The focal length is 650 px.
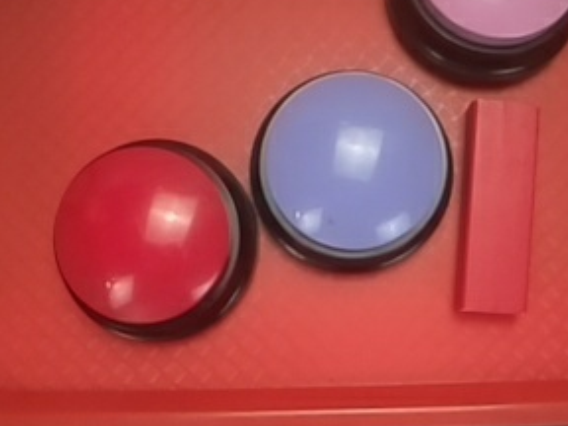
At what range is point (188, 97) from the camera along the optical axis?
290 millimetres

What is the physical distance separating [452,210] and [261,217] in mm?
81

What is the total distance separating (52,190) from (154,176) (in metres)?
0.062

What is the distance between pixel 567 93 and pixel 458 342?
11.8 cm

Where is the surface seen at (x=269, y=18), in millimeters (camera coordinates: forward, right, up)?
(293, -7, 84)

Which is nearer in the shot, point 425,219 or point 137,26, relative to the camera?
point 425,219

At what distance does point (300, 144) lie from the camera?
25.4 cm

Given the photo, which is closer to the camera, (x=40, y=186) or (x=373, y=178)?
(x=373, y=178)

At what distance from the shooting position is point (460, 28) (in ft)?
0.839

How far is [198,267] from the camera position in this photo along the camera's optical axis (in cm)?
25.2

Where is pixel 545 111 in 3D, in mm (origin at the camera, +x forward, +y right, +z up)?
(279, 112, 45)

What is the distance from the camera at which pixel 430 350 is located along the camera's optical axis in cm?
26.9

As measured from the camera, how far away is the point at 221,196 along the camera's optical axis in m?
0.258

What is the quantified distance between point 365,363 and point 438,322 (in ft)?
0.117

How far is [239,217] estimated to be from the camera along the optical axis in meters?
0.262

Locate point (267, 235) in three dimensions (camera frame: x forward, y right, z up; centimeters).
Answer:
(28.0, -0.7, -0.9)

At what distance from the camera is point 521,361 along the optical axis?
0.265 meters

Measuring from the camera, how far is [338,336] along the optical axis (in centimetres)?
27.2

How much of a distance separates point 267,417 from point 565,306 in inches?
5.30

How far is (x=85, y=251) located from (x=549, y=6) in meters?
0.202

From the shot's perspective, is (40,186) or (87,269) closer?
(87,269)
